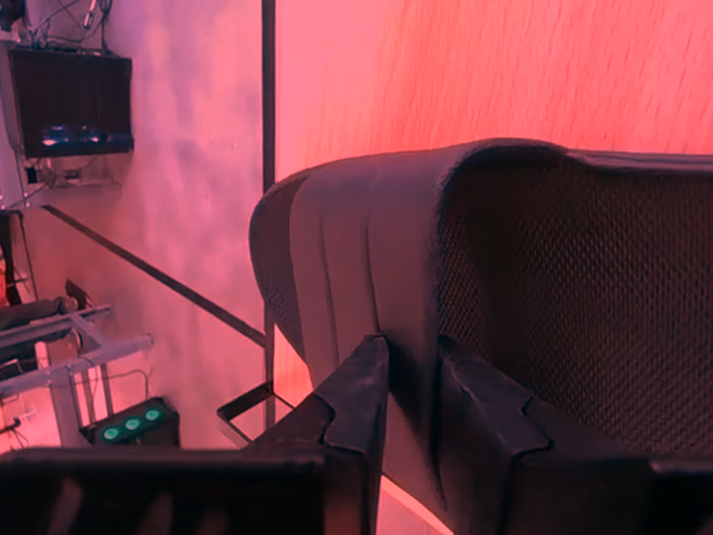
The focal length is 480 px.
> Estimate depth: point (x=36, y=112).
2.06 m.
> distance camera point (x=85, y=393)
2.69 m.
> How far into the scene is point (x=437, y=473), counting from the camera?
0.09 m.
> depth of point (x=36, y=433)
2.58 m.
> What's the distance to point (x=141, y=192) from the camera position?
2.46 m.
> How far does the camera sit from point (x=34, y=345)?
2.84 m.
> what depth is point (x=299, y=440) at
0.06 m.
